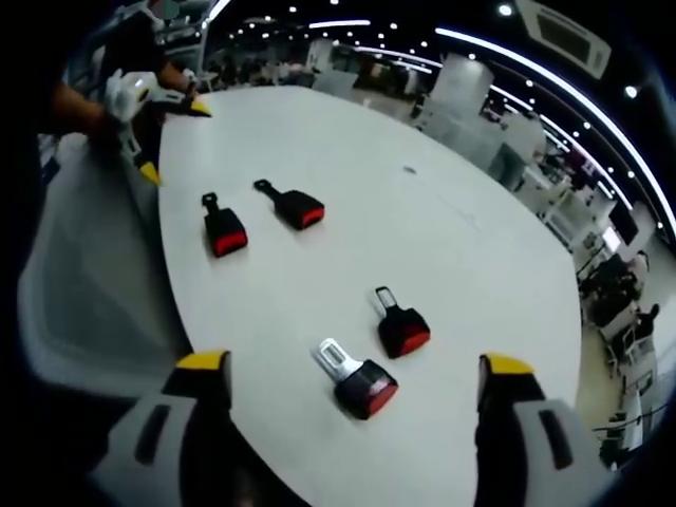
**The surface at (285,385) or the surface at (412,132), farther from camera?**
surface at (412,132)

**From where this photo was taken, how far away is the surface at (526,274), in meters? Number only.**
0.411

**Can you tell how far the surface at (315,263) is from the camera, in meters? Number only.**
0.291

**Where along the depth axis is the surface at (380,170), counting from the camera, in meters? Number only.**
0.531

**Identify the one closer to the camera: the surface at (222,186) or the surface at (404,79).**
surface at (222,186)

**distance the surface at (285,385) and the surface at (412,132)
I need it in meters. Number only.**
1.187

